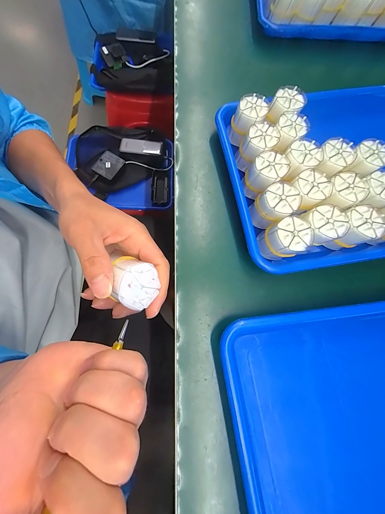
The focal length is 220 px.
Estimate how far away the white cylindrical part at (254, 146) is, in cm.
28.2
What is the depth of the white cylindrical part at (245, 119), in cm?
29.6
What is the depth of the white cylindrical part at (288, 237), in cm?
24.7
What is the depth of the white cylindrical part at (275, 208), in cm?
26.0
